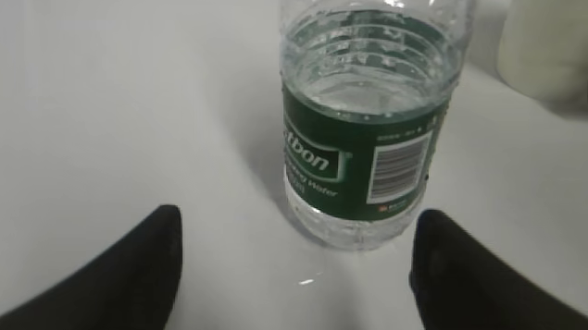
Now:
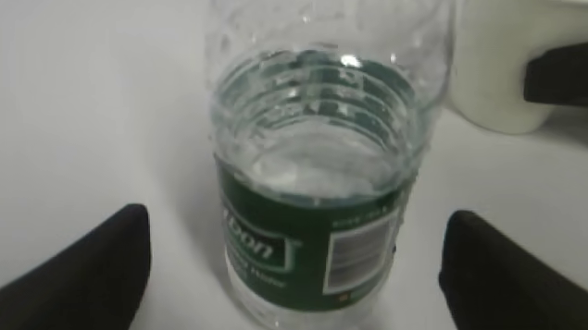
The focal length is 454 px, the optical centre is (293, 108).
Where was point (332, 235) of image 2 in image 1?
[377, 148]
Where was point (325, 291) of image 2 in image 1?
[368, 201]
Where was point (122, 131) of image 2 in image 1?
[191, 85]
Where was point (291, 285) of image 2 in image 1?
[341, 193]
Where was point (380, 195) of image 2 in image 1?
[416, 116]
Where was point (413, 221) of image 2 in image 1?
[446, 164]
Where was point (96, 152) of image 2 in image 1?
[170, 101]
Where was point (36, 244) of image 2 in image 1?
[127, 171]
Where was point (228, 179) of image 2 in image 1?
[294, 104]
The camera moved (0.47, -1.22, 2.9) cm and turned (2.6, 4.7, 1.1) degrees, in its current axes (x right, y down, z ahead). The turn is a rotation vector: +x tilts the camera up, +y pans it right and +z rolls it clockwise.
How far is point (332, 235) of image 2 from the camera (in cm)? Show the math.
Same point in image 1: (377, 148)
Lens distortion: small
Corrected for the turn = (377, 148) rotated by (-2.6, -4.7, -1.1) degrees = (340, 167)
Disparity in y = 167 - 235 = -68 px
Pixels from centre = 167 - 108 = 59 px
Depth = (focal length * move down - pixels from centre * move ahead) / disparity = (454 * (-1.22) - 59 * 2.9) / (-68) = (-553.88 - 171.1) / (-68) = -724.98 / (-68) = 10.7 cm
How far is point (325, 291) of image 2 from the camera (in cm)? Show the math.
Same point in image 1: (368, 201)
Lens distortion: small
Corrected for the turn = (368, 201) rotated by (-2.6, -4.7, -1.1) degrees = (333, 221)
Disparity in y = 221 - 291 = -70 px
Pixels from centre = 221 - 108 = 113 px
Depth = (focal length * move down - pixels from centre * move ahead) / disparity = (454 * (-1.22) - 113 * 2.9) / (-70) = (-553.88 - 327.7) / (-70) = -881.58 / (-70) = 12.6 cm
